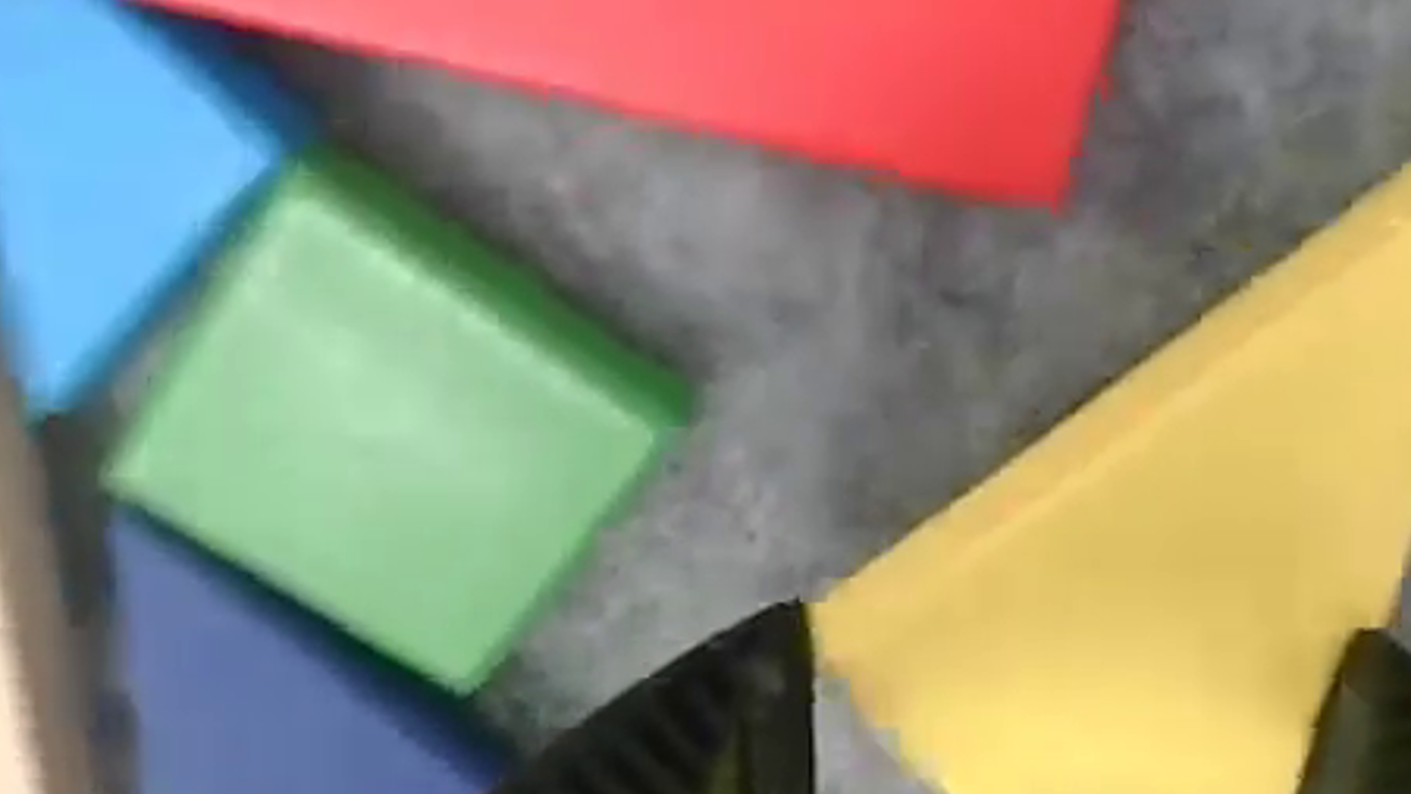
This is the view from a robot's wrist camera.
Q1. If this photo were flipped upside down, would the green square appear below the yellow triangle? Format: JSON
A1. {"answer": "yes"}

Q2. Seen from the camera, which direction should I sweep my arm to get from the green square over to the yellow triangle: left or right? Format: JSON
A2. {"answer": "right"}

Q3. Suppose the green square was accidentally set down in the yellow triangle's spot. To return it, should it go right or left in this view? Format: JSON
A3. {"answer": "left"}

